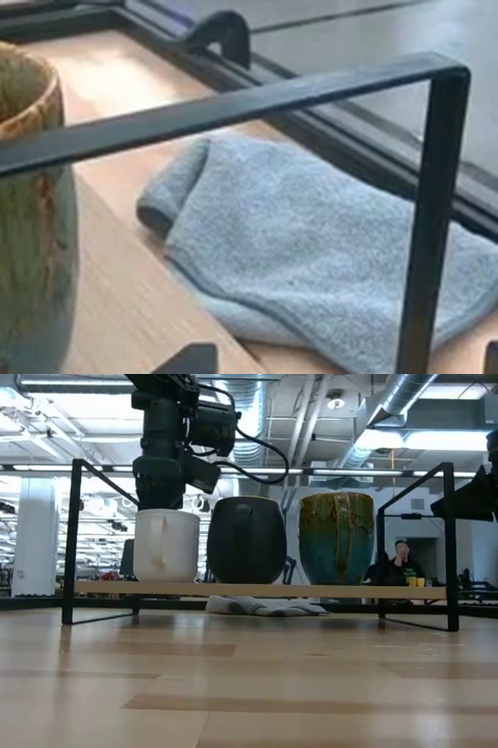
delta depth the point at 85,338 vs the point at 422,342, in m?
About 0.09 metres
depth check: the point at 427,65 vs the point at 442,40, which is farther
The point at 442,40
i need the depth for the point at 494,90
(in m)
About 3.16 metres
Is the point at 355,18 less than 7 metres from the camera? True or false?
True
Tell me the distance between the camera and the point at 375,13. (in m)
About 3.99 metres
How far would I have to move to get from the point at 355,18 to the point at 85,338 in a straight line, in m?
About 3.76 metres
